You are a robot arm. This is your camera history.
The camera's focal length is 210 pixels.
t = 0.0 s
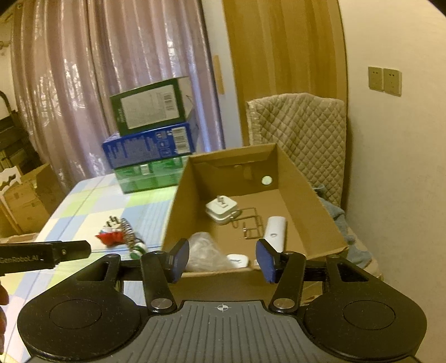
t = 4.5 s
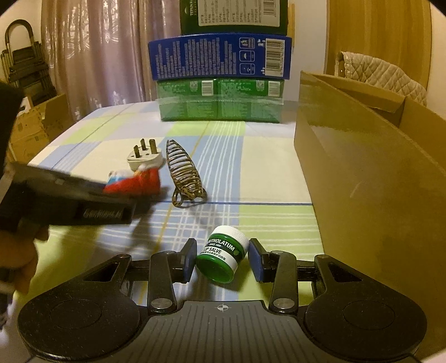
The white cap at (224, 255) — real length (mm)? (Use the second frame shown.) roughly 38 millimeters
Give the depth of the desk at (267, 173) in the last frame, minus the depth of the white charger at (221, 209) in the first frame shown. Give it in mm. -183 millimeters
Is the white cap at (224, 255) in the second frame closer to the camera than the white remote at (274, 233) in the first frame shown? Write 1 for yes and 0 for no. 1
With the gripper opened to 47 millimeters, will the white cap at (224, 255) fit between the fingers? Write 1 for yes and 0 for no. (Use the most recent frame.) 1
